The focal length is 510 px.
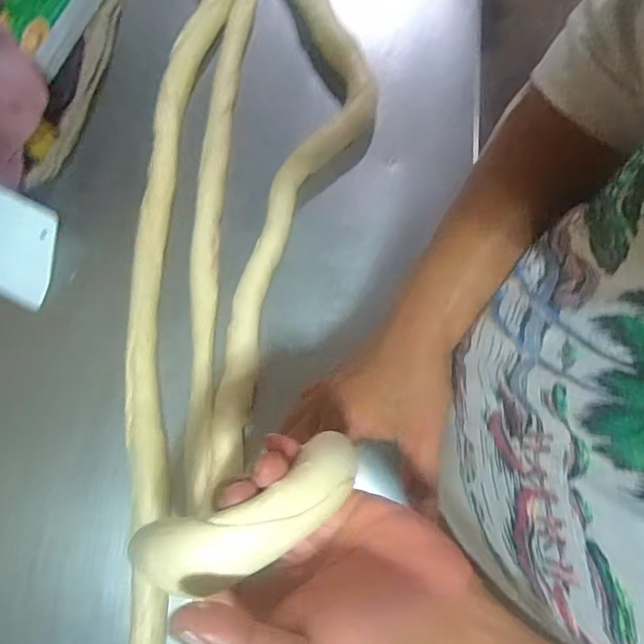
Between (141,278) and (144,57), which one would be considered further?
(144,57)

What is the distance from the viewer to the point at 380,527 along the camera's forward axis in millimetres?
249

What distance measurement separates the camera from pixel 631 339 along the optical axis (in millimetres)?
240

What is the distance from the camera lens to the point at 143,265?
0.567 m

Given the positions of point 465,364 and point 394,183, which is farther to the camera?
point 394,183

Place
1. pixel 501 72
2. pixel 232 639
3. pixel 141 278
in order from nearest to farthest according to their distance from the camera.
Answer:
pixel 232 639 → pixel 141 278 → pixel 501 72

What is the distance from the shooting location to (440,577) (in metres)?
0.223

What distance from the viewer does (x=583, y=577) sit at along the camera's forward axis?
0.778 feet

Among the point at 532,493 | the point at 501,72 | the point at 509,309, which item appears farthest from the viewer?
the point at 501,72

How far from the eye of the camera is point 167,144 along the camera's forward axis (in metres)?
0.608

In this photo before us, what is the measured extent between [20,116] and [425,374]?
0.486m

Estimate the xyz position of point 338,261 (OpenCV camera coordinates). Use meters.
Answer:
(0.018, -0.068, 0.578)

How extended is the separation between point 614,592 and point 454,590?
0.066 metres

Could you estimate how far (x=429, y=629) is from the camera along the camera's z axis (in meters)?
0.205

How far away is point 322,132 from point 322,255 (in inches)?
5.70

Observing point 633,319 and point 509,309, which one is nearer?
point 633,319

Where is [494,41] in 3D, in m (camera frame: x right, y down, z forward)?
(0.589, -0.961, 1.788)

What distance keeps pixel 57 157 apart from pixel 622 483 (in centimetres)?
63.8

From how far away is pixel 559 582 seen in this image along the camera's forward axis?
0.251 m

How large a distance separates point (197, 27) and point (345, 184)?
0.272 meters

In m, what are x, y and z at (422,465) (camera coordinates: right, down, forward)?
(0.065, 0.093, 0.334)

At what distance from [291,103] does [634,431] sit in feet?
1.888

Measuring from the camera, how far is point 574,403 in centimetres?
24.4
